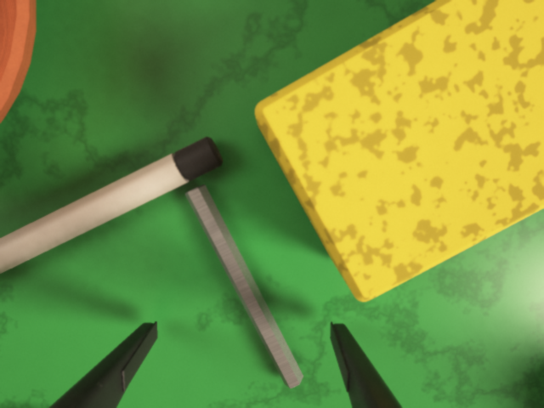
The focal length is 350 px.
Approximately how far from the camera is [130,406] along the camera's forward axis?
0.447ft

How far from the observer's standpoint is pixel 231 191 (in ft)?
0.410

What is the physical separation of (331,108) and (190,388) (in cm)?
11.7

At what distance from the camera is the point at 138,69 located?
0.118m

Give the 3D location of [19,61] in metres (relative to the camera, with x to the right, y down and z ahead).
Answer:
(-0.062, -0.035, 0.086)

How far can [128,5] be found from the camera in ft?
0.379

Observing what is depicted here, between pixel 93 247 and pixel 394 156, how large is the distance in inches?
4.22

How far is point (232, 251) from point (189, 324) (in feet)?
0.116

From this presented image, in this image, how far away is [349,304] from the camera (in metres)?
0.132

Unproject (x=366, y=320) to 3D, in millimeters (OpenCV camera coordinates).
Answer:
(36, 45, 133)

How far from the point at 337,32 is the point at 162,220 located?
8.9 cm

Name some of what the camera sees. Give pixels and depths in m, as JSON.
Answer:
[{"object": "sponge", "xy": [417, 138], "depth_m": 0.086}, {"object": "pen", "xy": [109, 202], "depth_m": 0.114}]

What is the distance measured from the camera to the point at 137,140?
4.79 inches

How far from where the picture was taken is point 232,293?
0.131 meters

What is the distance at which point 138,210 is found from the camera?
0.125 metres
